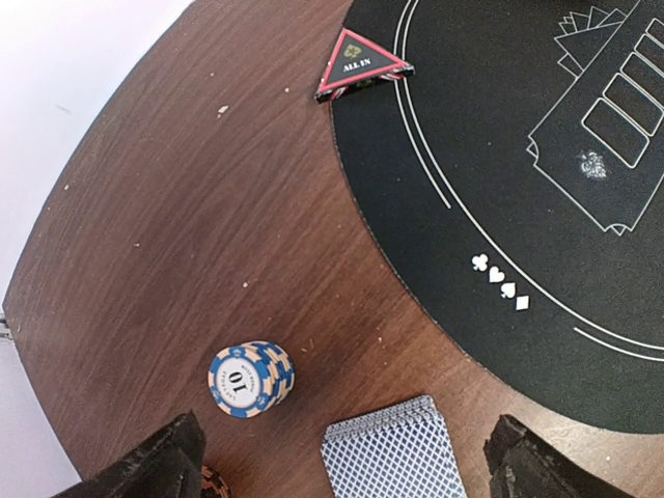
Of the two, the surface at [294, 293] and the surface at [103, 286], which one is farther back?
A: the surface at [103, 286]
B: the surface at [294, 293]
A

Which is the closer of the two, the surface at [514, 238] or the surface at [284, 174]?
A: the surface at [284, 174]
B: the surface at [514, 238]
B

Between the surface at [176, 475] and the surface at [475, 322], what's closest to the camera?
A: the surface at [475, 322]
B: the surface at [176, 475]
B

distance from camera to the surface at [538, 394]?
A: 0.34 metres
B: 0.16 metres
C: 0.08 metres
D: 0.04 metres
B

